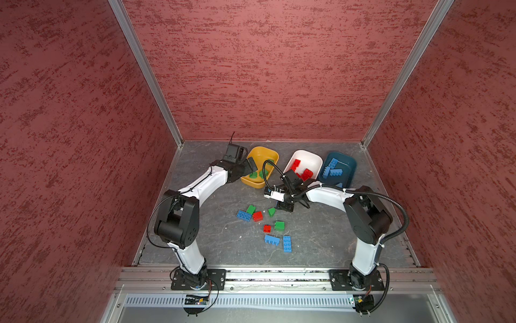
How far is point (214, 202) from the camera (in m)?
0.975
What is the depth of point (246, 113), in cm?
110.5
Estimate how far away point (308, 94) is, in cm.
100.4
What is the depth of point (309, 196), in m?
0.679
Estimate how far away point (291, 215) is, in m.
0.931
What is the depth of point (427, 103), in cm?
80.5
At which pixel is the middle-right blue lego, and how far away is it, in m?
(334, 162), 1.111 m
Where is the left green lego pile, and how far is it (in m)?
(250, 209), 0.922 m
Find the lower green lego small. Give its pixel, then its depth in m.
(271, 211), 0.916 m
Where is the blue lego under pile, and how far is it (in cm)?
(246, 217), 91.0 cm
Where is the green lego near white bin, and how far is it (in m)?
(262, 173), 0.826 m
